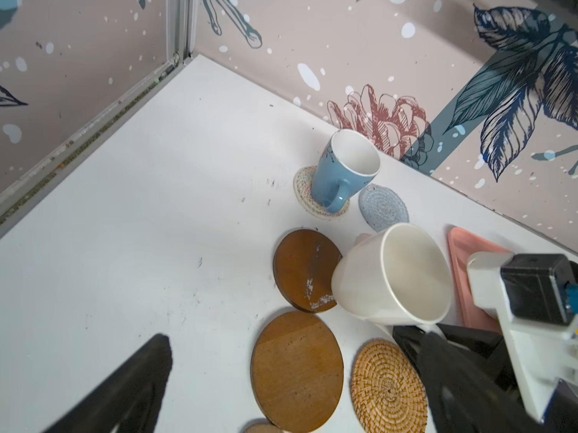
Prompt: distance from camera to the beige woven round at (386, 388)? Measure in centimetres. Reply in plain English.
Response: About 31.9 centimeters from the camera.

Prompt: Which way is the beige woven round at (386, 388) from the gripper, left or right? Reply in plain English.
Response: Right for the beige woven round at (386, 388).

